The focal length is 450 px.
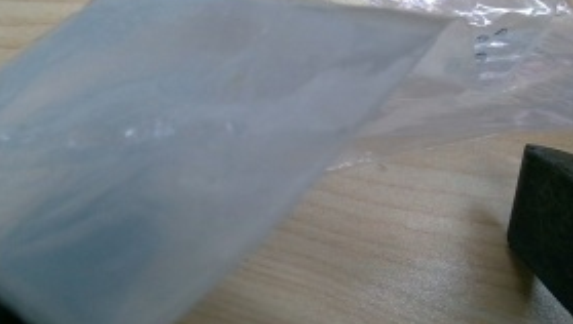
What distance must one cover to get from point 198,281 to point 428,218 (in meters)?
0.054

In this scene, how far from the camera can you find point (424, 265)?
0.098 meters

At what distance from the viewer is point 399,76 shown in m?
0.097

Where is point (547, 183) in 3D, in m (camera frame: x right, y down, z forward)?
(0.042, 0.003, 0.071)

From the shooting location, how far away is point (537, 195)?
0.242ft

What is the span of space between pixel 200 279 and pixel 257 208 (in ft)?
0.057

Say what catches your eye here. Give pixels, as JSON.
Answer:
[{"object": "small clear bag", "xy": [173, 163]}]

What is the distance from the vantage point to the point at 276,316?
9.4 centimetres

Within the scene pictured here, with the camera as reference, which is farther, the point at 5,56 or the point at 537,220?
the point at 5,56

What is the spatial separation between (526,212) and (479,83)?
3.2 centimetres

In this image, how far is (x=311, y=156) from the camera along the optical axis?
9.2 centimetres

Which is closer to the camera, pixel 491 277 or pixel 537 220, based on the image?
pixel 537 220

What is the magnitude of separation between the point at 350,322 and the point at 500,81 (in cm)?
6.1

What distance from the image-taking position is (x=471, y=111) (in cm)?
9.8

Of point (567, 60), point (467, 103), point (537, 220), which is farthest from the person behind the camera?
point (567, 60)

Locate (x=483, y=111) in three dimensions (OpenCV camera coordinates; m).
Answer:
(0.045, -0.012, 0.101)

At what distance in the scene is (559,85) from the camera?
0.116m

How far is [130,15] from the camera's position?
4.47 inches
